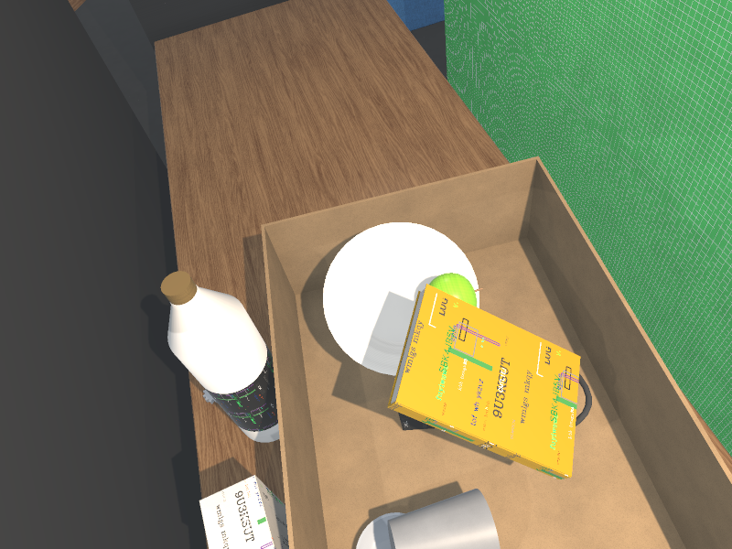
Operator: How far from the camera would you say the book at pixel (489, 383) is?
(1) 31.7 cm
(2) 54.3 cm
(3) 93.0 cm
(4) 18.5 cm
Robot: (2)
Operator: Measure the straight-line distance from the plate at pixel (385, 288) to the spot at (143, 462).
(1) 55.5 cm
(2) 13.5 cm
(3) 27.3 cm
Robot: (1)
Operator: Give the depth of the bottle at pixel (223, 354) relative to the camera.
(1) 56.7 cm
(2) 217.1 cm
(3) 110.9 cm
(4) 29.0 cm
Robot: (1)
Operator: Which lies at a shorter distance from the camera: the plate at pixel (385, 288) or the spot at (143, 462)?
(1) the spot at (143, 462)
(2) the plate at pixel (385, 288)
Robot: (2)
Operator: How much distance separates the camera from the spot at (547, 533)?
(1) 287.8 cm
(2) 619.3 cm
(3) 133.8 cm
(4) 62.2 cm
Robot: (4)
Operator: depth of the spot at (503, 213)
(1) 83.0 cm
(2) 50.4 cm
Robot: (1)
